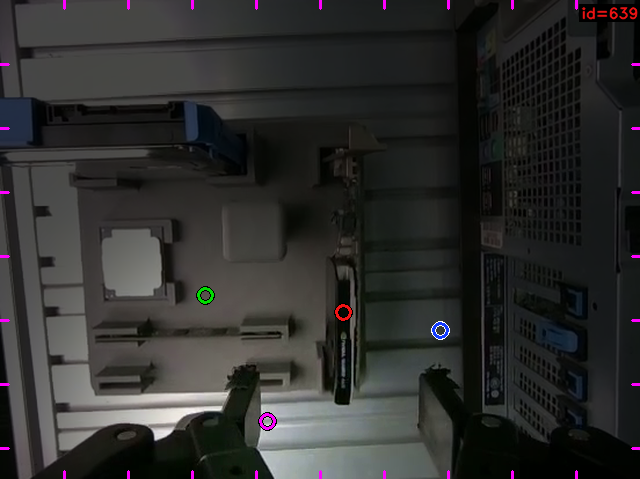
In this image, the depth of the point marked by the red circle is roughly 0.279 meters.
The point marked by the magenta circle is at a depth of 0.367 meters.
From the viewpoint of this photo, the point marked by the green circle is 0.352 meters away.
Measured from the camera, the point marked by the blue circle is 0.362 meters away.
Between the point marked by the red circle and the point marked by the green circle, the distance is 0.126 meters.
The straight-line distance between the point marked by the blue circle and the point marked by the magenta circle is 0.158 meters.
